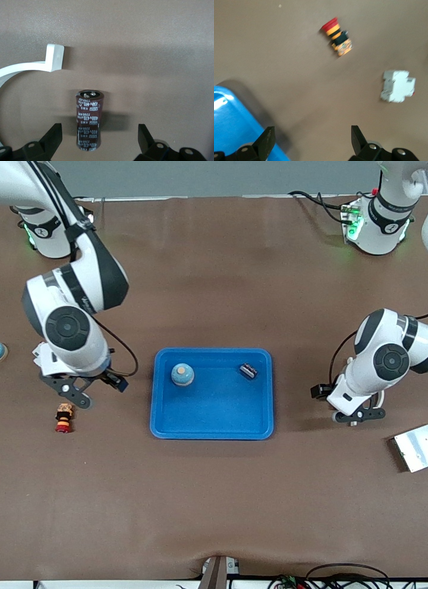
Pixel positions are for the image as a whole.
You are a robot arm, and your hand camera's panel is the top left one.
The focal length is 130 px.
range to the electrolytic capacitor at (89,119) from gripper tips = 1.6 in
